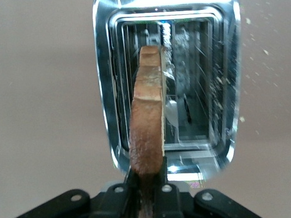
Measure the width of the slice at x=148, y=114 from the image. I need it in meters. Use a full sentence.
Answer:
The slice at x=148, y=114 is roughly 0.020 m across.
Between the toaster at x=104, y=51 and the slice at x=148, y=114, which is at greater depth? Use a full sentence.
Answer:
Of the toaster at x=104, y=51 and the slice at x=148, y=114, the one sitting further away is the toaster.
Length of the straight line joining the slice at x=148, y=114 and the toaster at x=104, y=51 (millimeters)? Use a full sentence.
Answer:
Going straight from the slice at x=148, y=114 to the toaster at x=104, y=51 covers 125 mm.
